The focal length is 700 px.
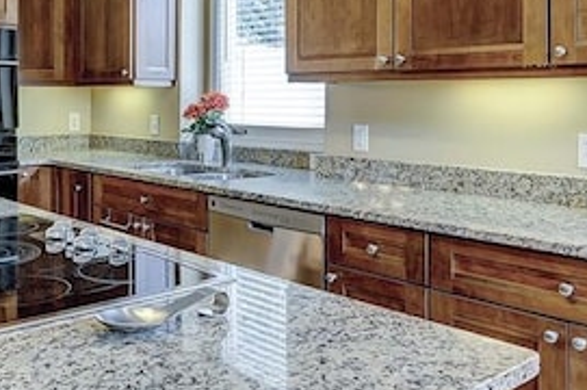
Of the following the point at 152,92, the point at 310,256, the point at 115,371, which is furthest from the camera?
the point at 152,92

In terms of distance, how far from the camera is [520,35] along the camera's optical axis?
7.66 ft

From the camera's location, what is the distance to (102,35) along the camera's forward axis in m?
3.99

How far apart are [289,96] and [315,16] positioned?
91 centimetres

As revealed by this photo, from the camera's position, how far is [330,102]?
3.29 m

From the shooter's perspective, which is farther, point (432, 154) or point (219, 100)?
point (219, 100)

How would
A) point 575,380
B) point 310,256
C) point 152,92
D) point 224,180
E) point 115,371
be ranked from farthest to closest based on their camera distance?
point 152,92, point 224,180, point 310,256, point 575,380, point 115,371

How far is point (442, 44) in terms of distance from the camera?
250 centimetres

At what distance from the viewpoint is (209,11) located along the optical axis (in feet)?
13.4

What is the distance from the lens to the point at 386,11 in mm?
2613

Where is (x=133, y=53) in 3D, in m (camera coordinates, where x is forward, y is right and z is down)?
(3.81, -0.90, -0.80)

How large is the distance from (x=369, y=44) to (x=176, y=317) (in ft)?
5.67

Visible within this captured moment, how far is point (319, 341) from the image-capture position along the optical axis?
1.16 metres

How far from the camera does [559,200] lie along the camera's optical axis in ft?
8.59

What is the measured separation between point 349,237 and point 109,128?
2.63 meters

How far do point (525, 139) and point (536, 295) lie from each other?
2.63ft

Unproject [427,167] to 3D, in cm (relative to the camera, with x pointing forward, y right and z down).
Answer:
(298, 52, -12)

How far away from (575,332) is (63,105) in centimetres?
356

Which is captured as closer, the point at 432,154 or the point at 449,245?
the point at 449,245

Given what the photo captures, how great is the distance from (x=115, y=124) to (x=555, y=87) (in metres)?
2.85

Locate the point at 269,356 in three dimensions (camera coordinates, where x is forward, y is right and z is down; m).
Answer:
(1.07, -0.04, 0.23)

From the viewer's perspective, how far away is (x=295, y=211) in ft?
8.72

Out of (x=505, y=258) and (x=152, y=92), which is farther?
(x=152, y=92)
